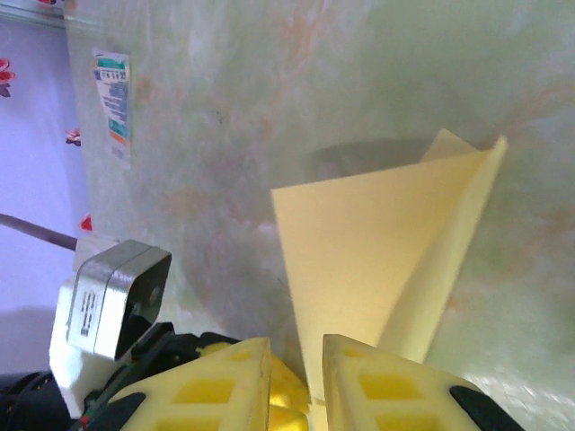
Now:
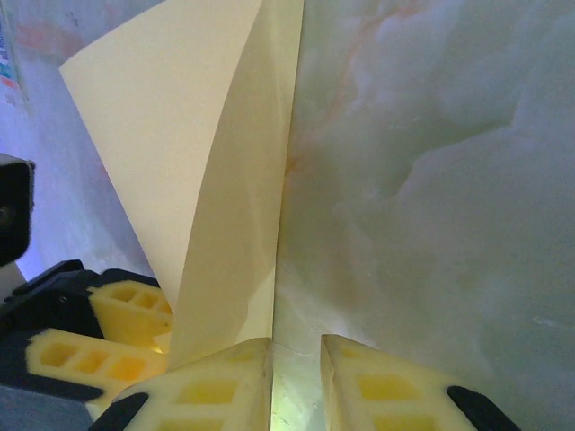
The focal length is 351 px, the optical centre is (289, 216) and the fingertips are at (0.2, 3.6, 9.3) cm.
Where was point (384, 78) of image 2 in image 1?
[564, 269]
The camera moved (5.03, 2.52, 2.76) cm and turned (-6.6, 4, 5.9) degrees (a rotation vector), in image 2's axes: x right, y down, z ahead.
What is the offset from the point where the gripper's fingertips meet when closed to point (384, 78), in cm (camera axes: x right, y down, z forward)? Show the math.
In image 1: (564, 269)
Lens distortion: small
With the camera's turn undone = (564, 269) rotated by (6.6, -4, -5.9) degrees = (527, 201)
Disparity in x = 527 − 384 = 143 px
Pixels from centre = 527 − 289 = 238 px
Depth = (focal length × move right − pixels from centre × move ahead) / disparity = (351 × 5.03 − 238 × 2.76) / 143 = (1765.53 − 656.88) / 143 = 1108.65 / 143 = 7.8 cm
Right of the camera = (x − centre x) × depth / focal length = (384 − 289) × 7.8 / 351 = 2.1 cm
Down from the camera = (y − centre y) × depth / focal length = (78 − 216) × 7.8 / 351 = -3.1 cm
From the fingertips = (right, down, depth) − fingertips = (2.1, -3.1, 7.8) − (0.2, 3.6, 9.3) = (1.9, -6.7, -1.5) cm
Between the fingers? no
